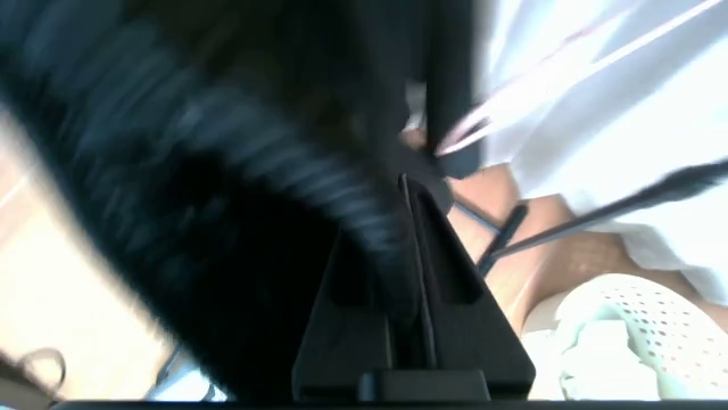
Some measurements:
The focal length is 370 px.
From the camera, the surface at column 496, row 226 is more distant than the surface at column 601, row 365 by 8.2 inches.
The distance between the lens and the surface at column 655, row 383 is 37.8 inches.
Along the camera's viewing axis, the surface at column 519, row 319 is 45.0 inches out.
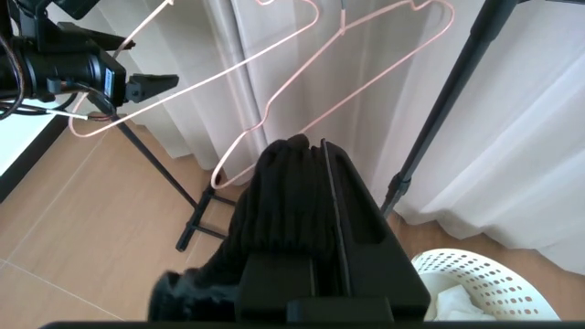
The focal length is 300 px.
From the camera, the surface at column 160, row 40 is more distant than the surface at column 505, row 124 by 7.1 inches.
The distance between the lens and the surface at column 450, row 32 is 20.9 inches.
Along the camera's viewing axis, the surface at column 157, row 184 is 60.0 inches out.
